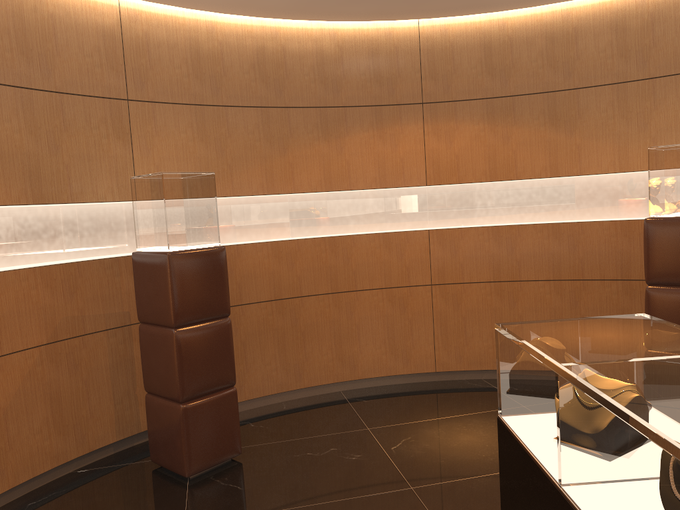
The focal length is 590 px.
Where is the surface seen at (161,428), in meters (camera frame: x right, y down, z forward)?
(-1.18, 1.15, 3.91)

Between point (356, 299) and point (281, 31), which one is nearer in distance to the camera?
point (281, 31)

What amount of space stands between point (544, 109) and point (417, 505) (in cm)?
354

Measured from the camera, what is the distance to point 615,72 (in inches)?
194

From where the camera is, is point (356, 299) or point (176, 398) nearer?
point (176, 398)

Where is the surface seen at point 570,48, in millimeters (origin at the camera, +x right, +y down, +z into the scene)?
(1983, -1778, 5061)

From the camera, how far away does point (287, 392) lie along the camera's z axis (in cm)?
531

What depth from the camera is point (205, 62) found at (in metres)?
4.76

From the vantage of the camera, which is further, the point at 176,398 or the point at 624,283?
the point at 624,283

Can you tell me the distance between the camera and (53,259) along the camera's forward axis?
12.9ft

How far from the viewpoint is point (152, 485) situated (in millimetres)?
3801

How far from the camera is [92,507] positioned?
3568 millimetres

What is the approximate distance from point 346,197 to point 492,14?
2062 millimetres

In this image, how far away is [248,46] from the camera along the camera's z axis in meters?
4.94

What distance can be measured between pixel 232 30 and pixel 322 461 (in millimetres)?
3457

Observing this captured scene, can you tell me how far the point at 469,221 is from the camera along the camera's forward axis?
5418 mm

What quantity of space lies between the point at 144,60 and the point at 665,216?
3969 millimetres

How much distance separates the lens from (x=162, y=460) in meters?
3.96

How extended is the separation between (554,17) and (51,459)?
521 cm

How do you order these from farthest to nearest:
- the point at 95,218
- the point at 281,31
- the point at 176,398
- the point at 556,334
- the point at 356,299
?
the point at 356,299 > the point at 281,31 > the point at 95,218 > the point at 176,398 > the point at 556,334

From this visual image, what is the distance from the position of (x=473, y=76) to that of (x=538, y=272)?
186 cm

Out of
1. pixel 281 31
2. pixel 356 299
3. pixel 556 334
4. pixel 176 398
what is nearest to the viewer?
pixel 556 334

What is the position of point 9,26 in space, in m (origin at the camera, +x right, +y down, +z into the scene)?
(-2.07, -1.43, 3.69)
